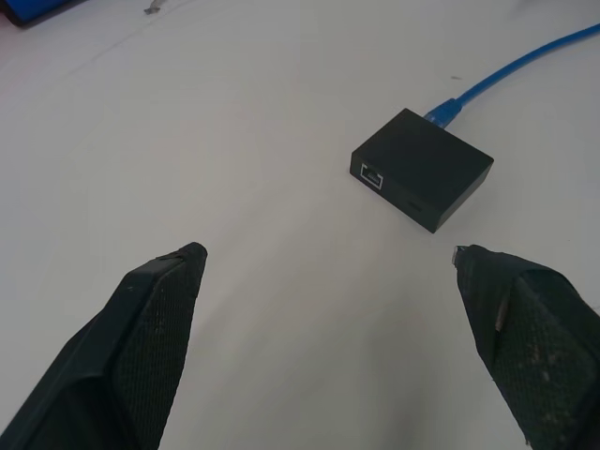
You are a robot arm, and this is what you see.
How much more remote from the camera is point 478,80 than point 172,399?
137 mm.
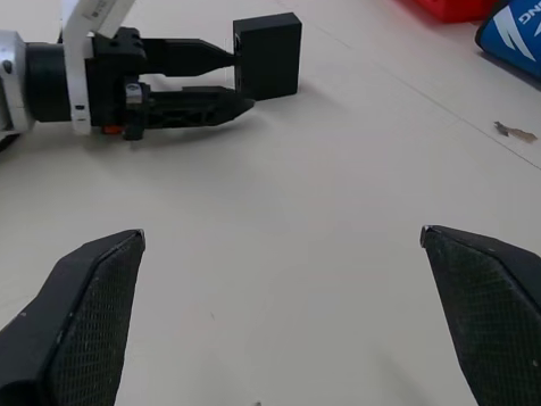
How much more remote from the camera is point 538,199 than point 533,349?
198 mm.
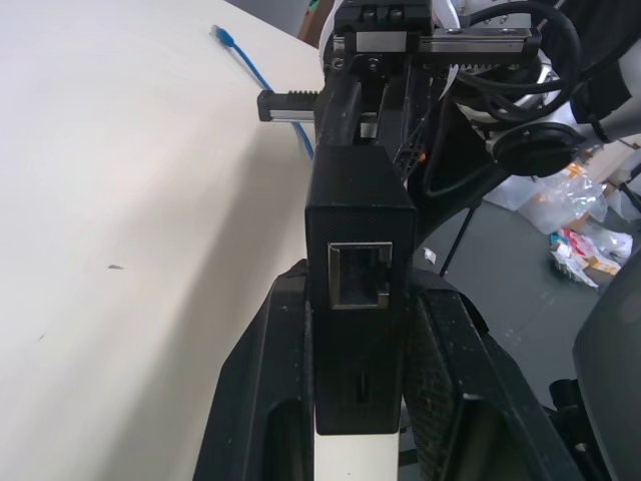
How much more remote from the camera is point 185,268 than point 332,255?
131 mm.
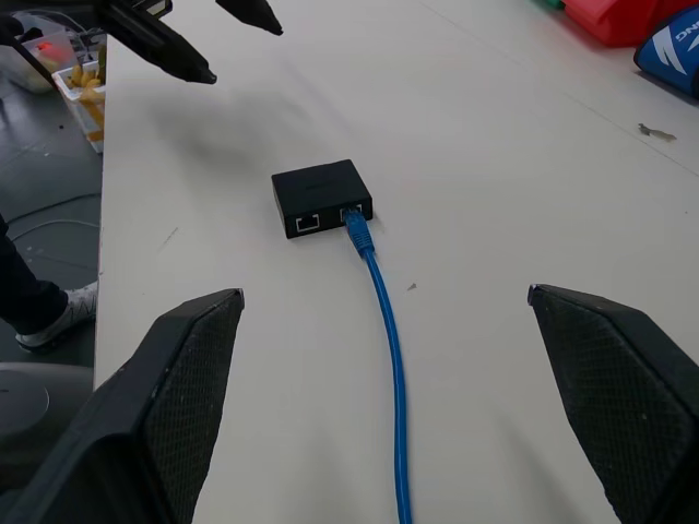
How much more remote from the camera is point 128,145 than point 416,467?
174 mm.
